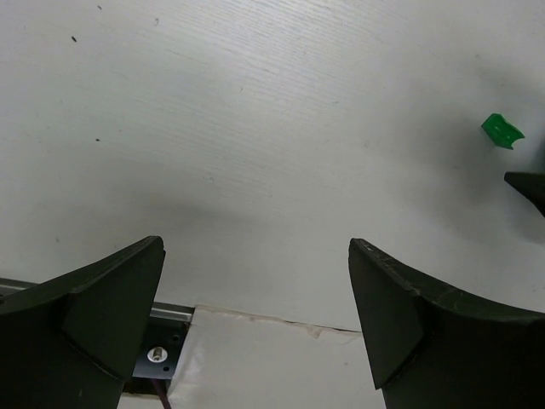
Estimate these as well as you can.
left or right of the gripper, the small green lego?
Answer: right
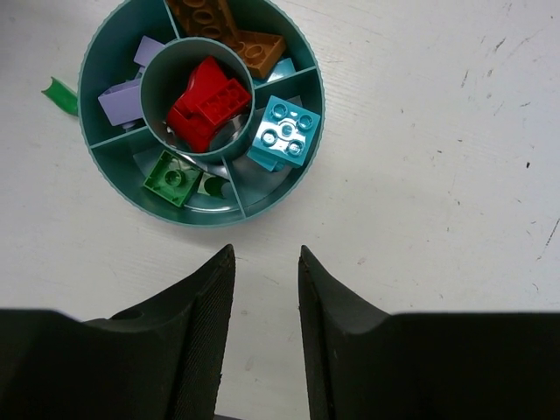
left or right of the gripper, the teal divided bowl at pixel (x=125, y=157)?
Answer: left
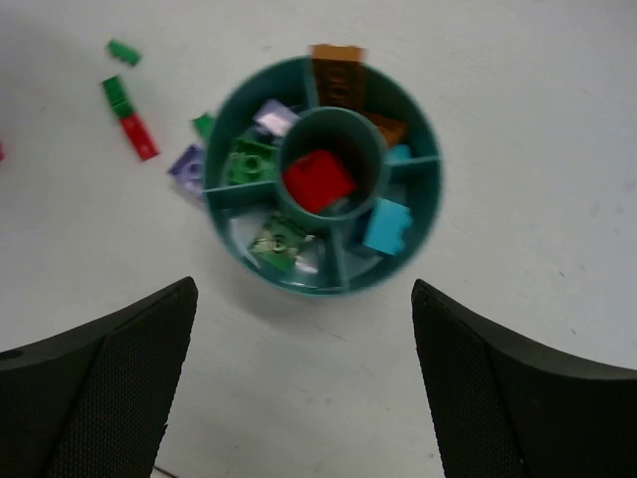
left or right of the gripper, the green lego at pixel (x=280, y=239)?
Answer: left
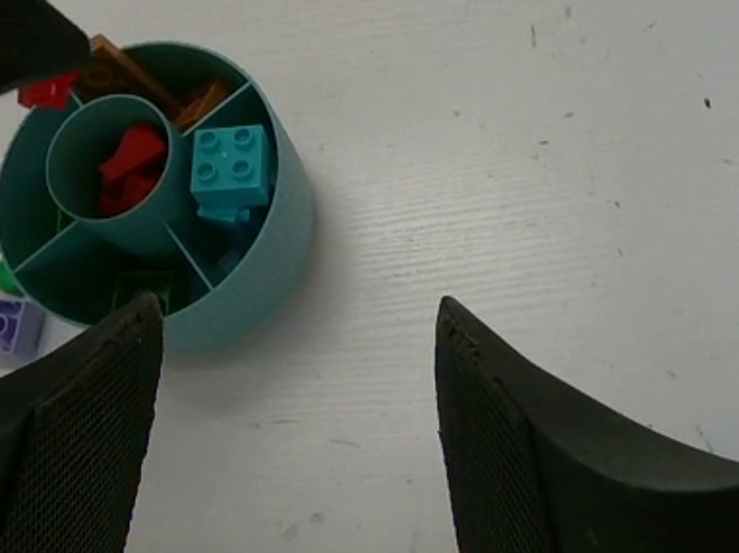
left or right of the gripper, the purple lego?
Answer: left
